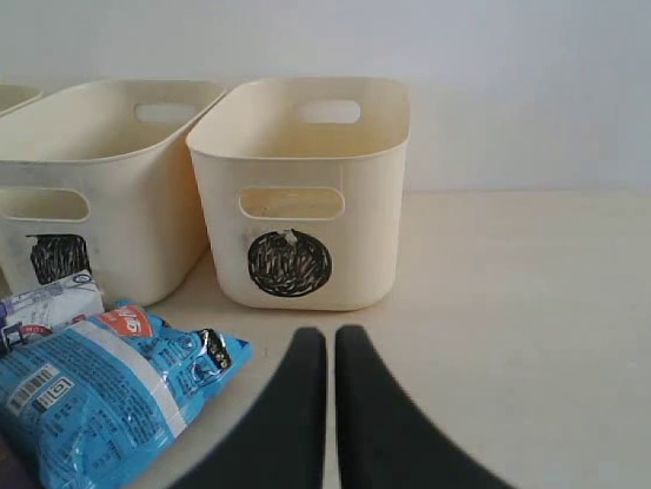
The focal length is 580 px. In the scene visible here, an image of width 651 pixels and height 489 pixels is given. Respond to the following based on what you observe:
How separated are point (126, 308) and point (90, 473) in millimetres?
124

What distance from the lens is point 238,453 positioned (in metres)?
0.07

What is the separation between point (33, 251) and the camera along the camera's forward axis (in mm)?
476

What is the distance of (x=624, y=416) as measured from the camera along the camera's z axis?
383 mm

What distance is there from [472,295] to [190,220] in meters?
0.26

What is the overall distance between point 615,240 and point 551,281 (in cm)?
10.9

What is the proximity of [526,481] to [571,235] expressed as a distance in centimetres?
31.7

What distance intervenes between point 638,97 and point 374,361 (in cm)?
63.7

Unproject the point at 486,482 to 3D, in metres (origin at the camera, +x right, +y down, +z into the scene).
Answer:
(0.018, 0.027, 0.067)

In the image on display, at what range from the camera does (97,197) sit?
1.429 feet

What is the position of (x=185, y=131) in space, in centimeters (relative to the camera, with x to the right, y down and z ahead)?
(-11.7, -9.4, 48.2)

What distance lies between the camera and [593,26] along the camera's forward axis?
580 millimetres

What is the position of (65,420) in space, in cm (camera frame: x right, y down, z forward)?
(-14.4, 9.7, 33.3)

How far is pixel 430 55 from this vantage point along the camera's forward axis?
60.6cm

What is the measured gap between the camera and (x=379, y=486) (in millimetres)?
66

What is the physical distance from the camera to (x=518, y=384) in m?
0.41

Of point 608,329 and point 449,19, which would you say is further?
point 449,19

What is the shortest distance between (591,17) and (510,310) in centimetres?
32.0

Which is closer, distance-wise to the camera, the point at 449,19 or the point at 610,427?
the point at 610,427

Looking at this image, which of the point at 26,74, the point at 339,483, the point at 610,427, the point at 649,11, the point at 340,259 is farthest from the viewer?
the point at 26,74

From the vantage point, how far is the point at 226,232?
1.506 feet

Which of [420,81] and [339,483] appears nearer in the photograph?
[339,483]

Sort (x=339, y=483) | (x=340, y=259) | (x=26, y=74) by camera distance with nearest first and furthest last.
1. (x=339, y=483)
2. (x=340, y=259)
3. (x=26, y=74)
